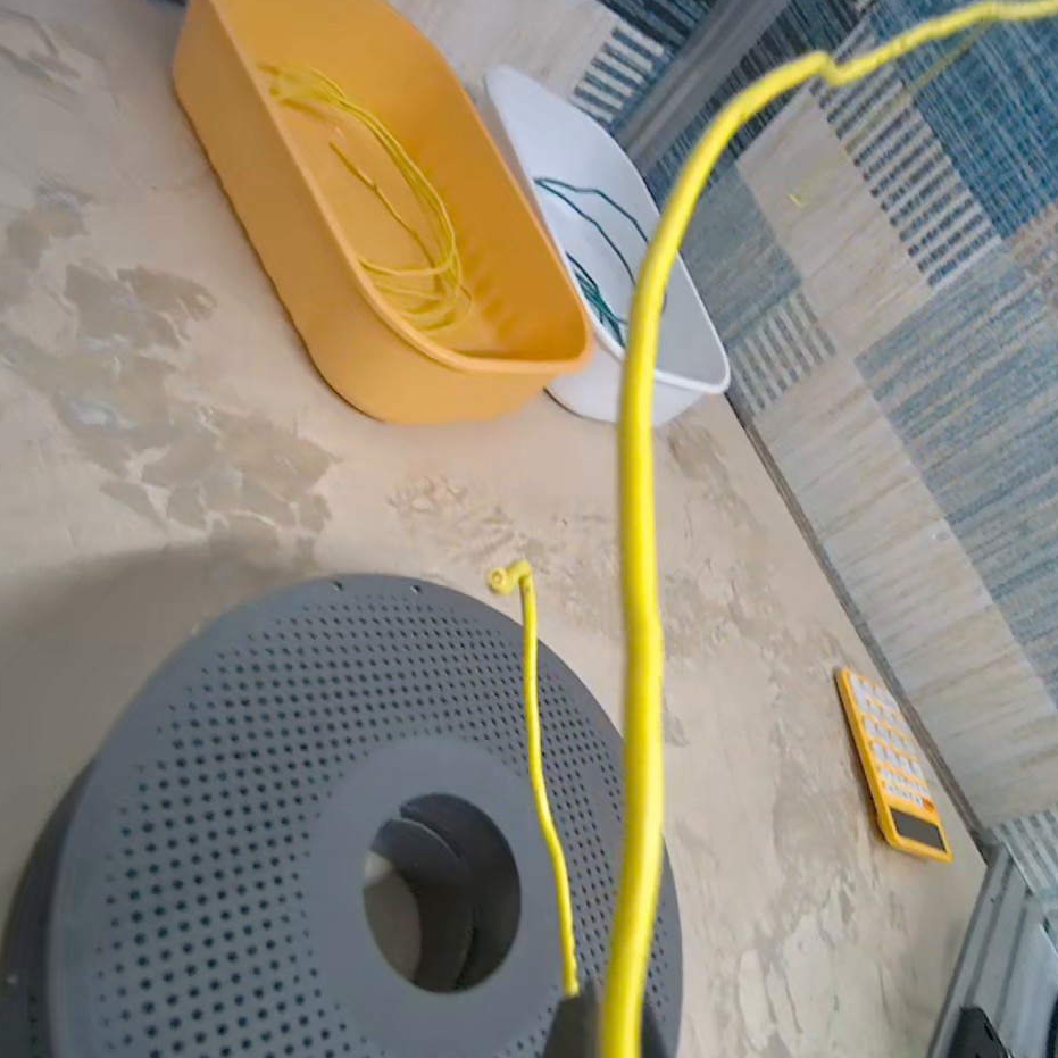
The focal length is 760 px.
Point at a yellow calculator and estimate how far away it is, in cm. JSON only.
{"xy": [894, 765], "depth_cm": 59.7}
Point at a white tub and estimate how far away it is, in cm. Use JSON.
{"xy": [554, 144], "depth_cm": 58.5}
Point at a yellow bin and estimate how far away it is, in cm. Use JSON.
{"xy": [273, 13], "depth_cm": 41.3}
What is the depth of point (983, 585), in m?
0.682
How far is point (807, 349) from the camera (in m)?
0.731
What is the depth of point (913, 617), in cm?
72.5
